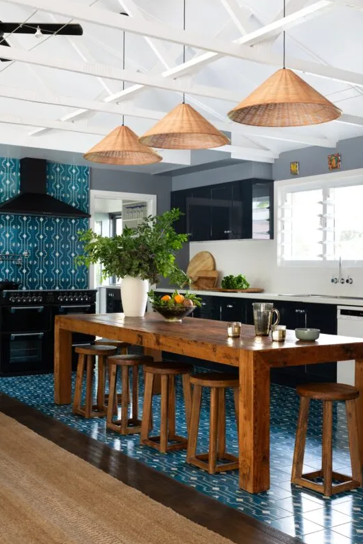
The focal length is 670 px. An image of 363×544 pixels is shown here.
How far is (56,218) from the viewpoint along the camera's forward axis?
853 cm

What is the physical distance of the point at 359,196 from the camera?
7338 mm

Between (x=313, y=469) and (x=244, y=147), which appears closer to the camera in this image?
(x=313, y=469)

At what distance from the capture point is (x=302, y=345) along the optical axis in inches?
150

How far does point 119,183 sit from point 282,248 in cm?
246

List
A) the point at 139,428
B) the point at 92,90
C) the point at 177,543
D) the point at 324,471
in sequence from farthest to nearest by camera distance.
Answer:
1. the point at 92,90
2. the point at 139,428
3. the point at 324,471
4. the point at 177,543

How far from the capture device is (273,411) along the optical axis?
578 centimetres

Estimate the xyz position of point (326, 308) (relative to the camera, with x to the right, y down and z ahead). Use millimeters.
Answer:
(1405, 350, 6495)

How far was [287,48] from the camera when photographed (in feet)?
20.0

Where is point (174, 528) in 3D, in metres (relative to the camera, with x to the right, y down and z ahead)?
(-0.03, 1.19, 3.13)

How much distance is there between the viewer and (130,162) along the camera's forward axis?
5458 mm

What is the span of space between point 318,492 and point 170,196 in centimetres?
644

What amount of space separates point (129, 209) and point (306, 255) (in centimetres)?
329

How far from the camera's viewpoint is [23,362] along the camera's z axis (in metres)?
7.70

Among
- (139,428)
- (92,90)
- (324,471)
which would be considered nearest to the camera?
(324,471)

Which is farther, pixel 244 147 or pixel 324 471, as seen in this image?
pixel 244 147

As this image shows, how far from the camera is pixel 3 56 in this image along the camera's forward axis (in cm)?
445

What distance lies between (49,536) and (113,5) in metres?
4.84

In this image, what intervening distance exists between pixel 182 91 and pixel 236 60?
1.77 meters

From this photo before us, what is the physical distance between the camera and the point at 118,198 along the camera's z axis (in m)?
9.09

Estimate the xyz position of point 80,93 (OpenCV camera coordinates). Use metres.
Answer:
(-1.13, -2.00, 7.42)

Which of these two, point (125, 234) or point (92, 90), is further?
point (92, 90)

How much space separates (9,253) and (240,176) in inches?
119
